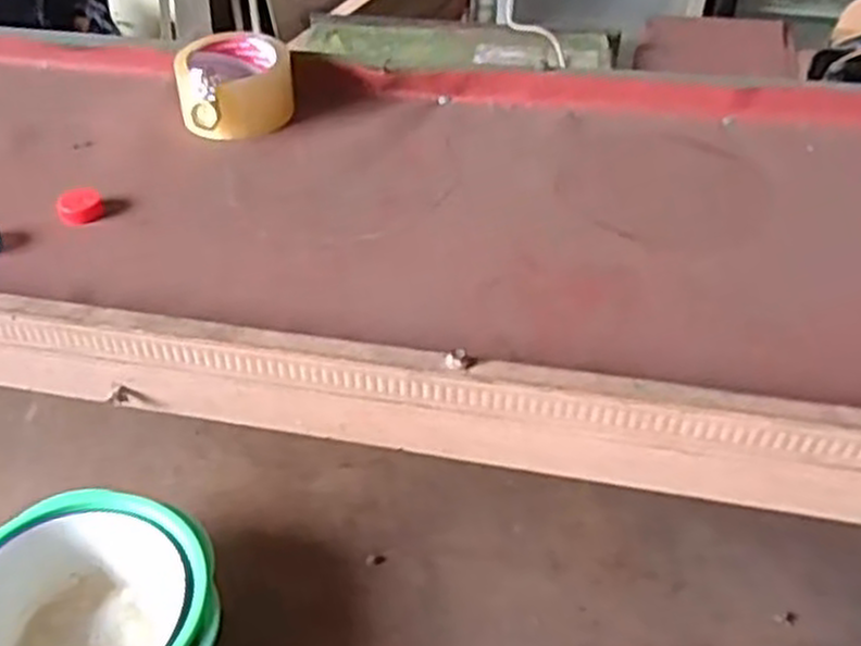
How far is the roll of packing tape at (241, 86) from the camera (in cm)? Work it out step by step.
Edges: (175, 85), (293, 85)
True size ≈ 10.4 cm
Size in pixels = 293 - 175 = 118 px
Focal length ≈ 860 px
Depth = focal length · true size / size in pixels = 860 · 10.4 / 118 = 75.8 cm
